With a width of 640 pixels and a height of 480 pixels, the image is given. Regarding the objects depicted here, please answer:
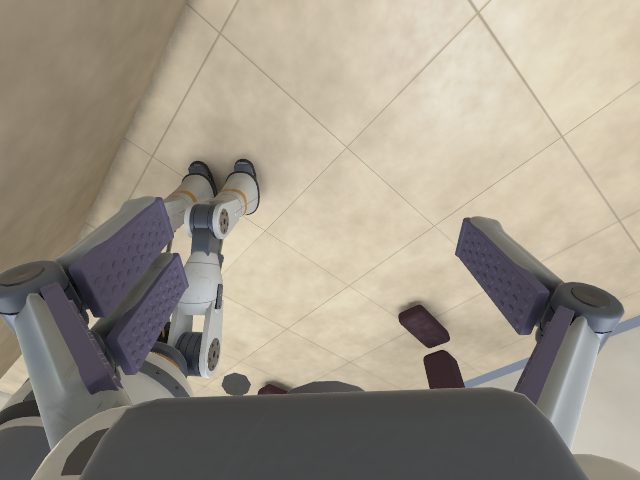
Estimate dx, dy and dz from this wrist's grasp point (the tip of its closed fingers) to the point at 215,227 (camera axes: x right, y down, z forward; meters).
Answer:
(-0.261, -0.031, 0.640)

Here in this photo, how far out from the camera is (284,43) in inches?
34.90

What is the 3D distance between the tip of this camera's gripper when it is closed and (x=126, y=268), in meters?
0.071

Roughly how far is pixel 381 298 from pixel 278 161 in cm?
86.4

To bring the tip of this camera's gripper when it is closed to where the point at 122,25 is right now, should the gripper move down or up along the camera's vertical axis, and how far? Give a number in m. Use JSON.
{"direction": "up", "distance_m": 0.428}

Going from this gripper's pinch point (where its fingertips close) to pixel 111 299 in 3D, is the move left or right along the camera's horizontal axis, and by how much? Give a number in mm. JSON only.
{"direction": "left", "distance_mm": 61}

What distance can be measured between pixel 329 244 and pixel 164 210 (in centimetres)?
123.6

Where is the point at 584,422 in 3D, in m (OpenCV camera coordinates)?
(1.345, 0.928, 1.570)

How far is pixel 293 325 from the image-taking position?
1739 millimetres

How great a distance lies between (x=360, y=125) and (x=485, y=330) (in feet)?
4.405

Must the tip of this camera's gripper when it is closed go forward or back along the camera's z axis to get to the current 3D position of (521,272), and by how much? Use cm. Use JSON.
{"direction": "back", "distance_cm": 3.7}

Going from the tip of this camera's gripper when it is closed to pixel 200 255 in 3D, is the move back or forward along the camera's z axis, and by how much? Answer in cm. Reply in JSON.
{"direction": "forward", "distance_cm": 62.8}

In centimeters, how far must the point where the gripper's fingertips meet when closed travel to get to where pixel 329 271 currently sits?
133.4

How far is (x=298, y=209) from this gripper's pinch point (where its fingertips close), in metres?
1.121

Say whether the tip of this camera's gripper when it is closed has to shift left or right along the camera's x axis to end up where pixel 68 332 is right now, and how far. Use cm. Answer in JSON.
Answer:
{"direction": "left", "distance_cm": 4.9}

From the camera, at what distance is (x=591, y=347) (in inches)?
3.00

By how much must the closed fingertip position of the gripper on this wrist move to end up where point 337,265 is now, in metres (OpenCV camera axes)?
(0.082, 0.118, 1.298)

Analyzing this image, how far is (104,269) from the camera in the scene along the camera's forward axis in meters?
0.087

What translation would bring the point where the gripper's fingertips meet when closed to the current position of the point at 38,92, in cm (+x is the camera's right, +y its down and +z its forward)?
(-47.0, -24.7, 38.3)

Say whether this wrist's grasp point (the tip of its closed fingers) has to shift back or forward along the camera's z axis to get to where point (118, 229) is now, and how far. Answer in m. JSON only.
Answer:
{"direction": "back", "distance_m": 0.035}
